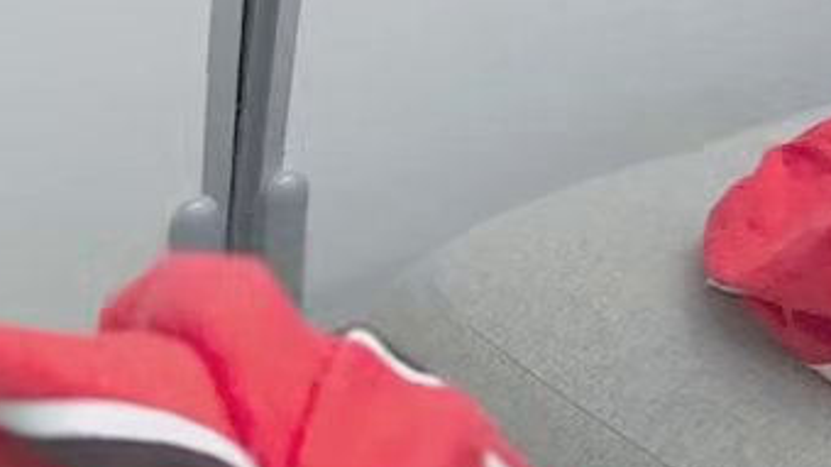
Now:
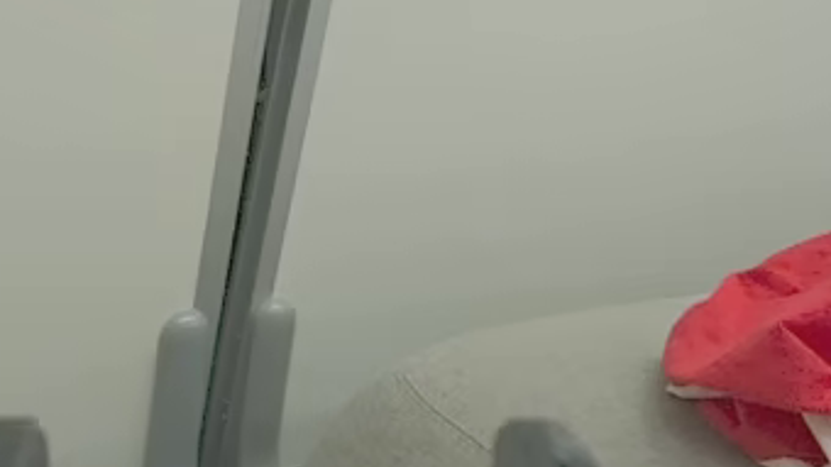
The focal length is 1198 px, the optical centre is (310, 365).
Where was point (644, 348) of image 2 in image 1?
[681, 232]
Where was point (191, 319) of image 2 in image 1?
[200, 205]
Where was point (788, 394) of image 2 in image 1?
out of view
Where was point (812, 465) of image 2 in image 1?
out of view
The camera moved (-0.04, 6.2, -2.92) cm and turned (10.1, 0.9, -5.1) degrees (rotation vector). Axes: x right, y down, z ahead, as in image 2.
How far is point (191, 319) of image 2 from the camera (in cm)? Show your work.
Same point in image 1: (200, 205)
Lens distortion: small
Corrected for the turn = (200, 205) rotated by (-10.1, -0.9, 5.1) degrees = (187, 407)
Parallax in y = 407 - 319 = 88 px
Pixels from centre = 407 - 365 = 42 px
Depth = (focal length * move down - pixels from centre * move ahead) / parallax = (1198 * 6.2 - 42 * (-2.92)) / 88 = (7427.6 - (-122.64)) / 88 = 7550.24 / 88 = 85.8 cm
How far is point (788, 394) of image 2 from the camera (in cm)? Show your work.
Same point in image 1: out of view, so can't triangulate
Estimated depth ≈ 47.3 cm
